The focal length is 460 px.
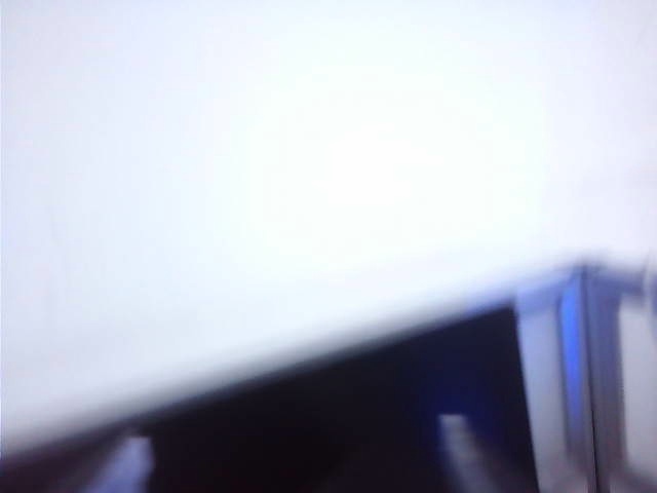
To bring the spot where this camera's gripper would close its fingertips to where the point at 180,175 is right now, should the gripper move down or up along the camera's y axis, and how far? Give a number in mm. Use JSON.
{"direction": "up", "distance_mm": 100}

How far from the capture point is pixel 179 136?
1.286ft

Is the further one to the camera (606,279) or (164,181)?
(606,279)

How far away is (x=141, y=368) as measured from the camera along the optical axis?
0.397m

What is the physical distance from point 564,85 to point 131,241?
52.3cm

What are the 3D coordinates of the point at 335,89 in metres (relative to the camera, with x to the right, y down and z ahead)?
(-0.002, -0.152, 0.449)

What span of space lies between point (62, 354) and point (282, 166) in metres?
0.241

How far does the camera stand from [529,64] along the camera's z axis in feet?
1.805

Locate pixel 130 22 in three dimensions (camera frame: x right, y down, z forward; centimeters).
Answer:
(-16.1, -17.6, 36.5)

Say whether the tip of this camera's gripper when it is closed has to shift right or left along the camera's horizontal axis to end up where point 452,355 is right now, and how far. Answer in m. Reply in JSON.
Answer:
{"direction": "right", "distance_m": 0.122}

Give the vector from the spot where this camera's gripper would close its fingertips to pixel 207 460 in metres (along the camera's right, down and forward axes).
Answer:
(-0.093, 0.131, 0.277)

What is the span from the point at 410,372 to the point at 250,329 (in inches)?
6.11

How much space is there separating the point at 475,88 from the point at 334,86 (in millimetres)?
178

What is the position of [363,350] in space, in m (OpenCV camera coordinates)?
(0.024, 0.094, 0.425)

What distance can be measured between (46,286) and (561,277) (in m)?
0.575

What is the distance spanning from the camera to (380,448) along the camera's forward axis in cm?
43.2

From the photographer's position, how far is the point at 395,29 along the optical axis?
0.475 metres

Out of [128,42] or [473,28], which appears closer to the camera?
[128,42]

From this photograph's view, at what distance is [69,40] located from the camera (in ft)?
1.147

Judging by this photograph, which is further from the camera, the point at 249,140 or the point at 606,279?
the point at 606,279

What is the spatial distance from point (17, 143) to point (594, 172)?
2.080 feet

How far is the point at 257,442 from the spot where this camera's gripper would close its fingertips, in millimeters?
321

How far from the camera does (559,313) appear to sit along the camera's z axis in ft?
2.051

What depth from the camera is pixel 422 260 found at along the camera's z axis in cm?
51.7

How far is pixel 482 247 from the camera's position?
0.552 metres
